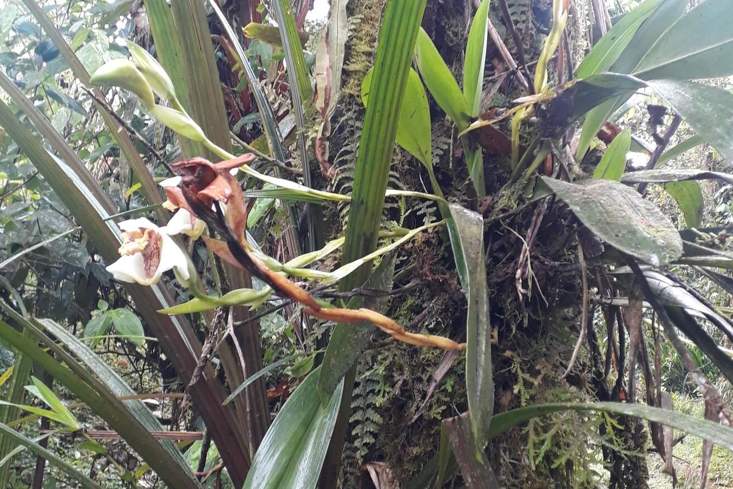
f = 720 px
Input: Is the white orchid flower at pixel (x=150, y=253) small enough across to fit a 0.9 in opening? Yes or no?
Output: No
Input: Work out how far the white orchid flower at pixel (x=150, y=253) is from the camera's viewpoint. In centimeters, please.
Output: Somewhere near 46.1 cm.
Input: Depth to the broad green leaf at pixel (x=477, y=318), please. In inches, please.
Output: That's 18.3 in.
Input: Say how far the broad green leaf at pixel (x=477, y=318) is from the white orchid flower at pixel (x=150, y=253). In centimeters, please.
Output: Estimated: 21.3 cm.
